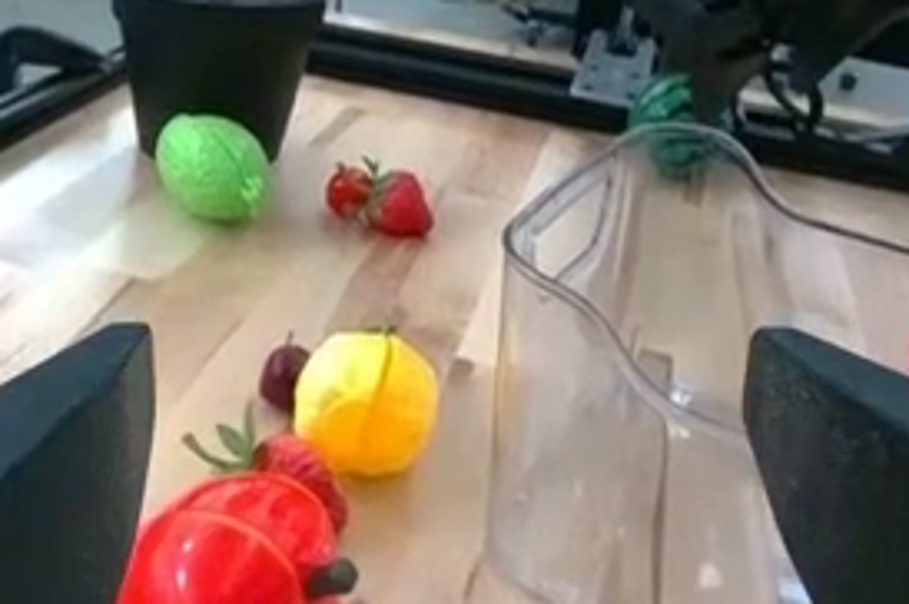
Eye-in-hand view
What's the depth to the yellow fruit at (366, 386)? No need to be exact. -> 36 cm
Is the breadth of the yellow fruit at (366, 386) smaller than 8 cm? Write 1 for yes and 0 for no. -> 1
